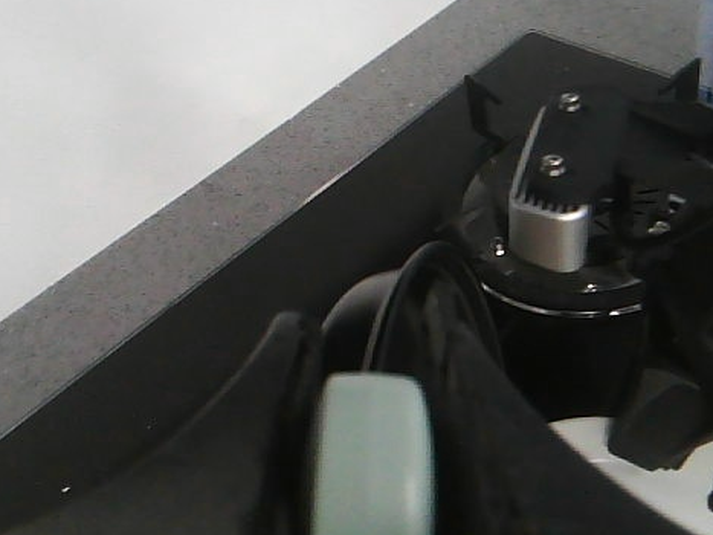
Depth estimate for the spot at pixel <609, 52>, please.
That's 24.1 inches.
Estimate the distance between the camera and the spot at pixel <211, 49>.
The depth is 22.2 inches.
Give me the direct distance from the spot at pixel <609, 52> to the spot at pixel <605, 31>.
That's roughly 1.3 inches.
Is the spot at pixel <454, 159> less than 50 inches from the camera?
yep
